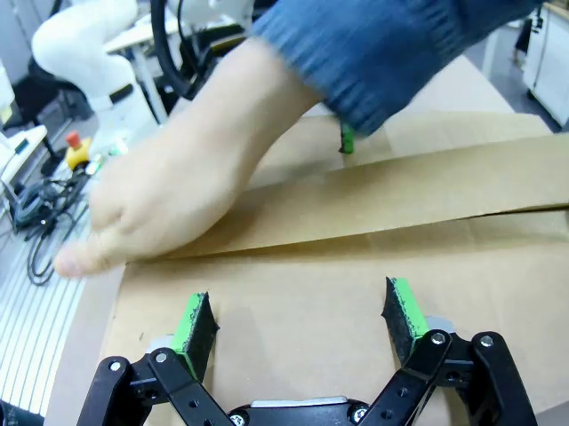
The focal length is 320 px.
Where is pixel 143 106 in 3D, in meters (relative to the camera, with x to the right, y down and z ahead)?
(-0.292, -0.232, 0.600)

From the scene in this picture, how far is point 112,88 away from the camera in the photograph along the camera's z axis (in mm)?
523

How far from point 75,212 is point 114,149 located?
164mm

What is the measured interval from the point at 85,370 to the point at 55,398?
4.9 centimetres

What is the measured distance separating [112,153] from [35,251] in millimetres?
283

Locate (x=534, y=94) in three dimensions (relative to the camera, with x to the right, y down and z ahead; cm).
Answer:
(201.1, -101.0, 192.8)

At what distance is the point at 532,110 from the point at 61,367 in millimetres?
2907

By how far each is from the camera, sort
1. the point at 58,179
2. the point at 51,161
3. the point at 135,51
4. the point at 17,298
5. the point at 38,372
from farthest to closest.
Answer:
the point at 51,161
the point at 135,51
the point at 58,179
the point at 17,298
the point at 38,372

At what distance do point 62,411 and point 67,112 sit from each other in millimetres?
3387

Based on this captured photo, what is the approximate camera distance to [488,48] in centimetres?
135.5

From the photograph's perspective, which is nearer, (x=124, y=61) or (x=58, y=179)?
(x=124, y=61)

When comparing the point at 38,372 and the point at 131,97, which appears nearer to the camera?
the point at 38,372

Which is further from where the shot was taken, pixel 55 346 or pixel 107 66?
pixel 107 66

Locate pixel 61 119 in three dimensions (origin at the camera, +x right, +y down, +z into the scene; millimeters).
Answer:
(-2293, -1030, 2675)

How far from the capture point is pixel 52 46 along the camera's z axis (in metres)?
0.38

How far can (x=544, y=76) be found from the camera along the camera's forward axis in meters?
1.73

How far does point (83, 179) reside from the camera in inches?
25.52

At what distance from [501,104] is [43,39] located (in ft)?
2.54

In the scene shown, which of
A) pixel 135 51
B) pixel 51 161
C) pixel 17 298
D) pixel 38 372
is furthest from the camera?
pixel 51 161

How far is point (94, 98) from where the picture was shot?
1.734 feet

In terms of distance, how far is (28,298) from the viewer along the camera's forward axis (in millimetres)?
483

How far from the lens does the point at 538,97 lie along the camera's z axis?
1905mm

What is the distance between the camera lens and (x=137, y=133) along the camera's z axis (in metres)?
0.61
